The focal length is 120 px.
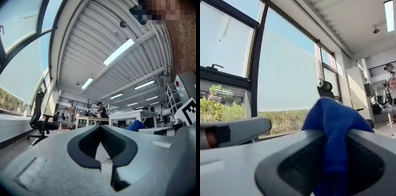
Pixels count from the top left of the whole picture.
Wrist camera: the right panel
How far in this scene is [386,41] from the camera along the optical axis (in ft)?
10.305

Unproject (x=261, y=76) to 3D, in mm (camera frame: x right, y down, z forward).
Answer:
(-487, -259, 1597)

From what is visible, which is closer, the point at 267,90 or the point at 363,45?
the point at 267,90

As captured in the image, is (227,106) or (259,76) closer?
(227,106)

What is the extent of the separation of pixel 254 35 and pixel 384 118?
421.7 cm

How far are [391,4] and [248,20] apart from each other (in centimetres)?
258.5

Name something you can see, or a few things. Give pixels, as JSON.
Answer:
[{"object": "blue cloth", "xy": [334, 128]}]

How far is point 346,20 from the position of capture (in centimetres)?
244.5

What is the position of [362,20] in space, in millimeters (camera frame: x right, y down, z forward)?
(1609, -2008, 2367)

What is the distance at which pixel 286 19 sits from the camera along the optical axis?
208.7 centimetres

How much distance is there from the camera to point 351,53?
398.3 centimetres

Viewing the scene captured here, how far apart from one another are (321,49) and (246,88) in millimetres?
2234

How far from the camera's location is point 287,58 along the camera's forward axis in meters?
2.030

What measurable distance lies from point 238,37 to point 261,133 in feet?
5.198

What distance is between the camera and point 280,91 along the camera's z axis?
1822 millimetres

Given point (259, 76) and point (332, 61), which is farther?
point (332, 61)

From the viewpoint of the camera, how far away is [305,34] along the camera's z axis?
2547mm

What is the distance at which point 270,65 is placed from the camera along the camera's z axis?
1.744m
